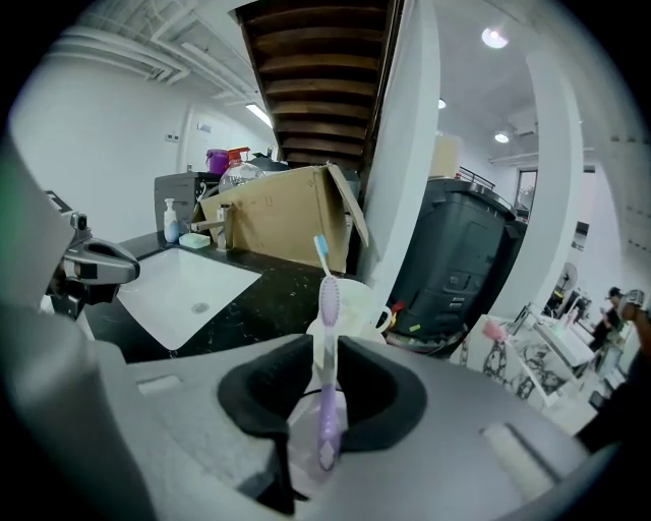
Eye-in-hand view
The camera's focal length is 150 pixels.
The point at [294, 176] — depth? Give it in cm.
Depth: 37.2cm.
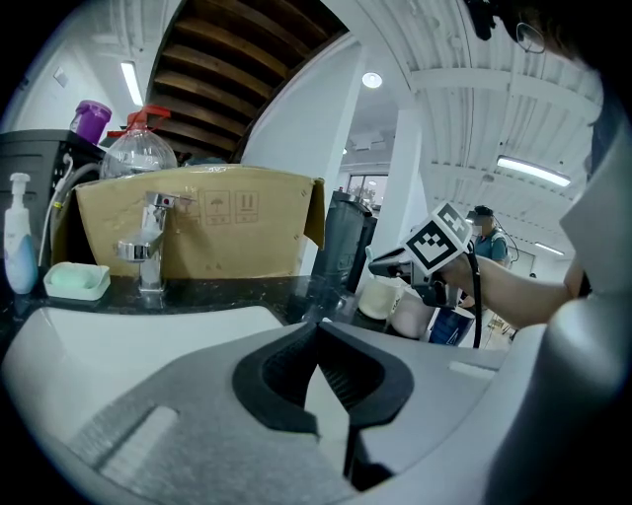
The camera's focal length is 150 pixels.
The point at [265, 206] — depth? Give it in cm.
Depth: 32.3cm.
